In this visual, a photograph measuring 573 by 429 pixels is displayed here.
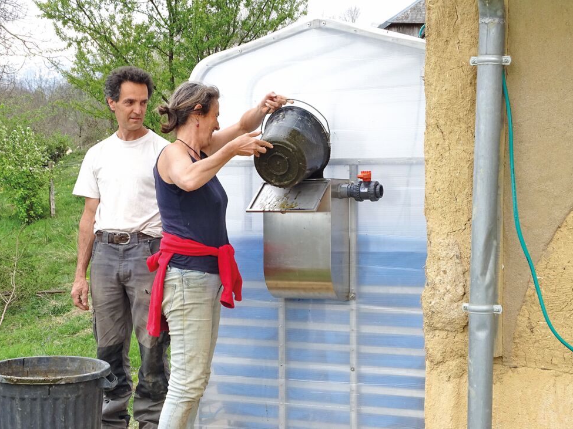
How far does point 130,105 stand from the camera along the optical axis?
3.95m

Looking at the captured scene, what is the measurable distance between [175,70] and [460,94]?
6.97m

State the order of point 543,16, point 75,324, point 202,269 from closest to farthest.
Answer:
point 543,16, point 202,269, point 75,324

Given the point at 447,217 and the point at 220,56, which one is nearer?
the point at 447,217

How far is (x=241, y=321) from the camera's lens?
3.96 meters

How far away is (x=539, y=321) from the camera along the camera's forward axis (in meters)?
2.30

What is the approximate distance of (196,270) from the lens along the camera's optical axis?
3.34 m

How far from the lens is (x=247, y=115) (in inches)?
145

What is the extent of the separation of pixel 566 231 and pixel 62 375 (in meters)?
2.82

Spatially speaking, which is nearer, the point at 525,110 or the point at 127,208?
the point at 525,110

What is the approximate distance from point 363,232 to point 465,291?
1339 mm

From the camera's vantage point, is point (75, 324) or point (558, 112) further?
point (75, 324)

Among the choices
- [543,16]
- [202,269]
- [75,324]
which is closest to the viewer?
[543,16]

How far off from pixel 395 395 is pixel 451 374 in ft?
4.38

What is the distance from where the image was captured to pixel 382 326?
369cm

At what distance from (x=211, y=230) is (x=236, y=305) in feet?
2.46

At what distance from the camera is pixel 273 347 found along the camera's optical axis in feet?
12.8

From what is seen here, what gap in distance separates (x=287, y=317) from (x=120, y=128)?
57.4 inches

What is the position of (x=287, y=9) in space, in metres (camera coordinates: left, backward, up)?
(-0.02, -9.92, 2.96)

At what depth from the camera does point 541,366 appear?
2.32 meters

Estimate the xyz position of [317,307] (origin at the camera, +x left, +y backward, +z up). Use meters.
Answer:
(-0.17, -3.79, -0.51)

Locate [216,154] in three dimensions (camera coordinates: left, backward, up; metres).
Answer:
(0.31, -3.09, 0.27)

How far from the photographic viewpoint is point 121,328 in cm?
405
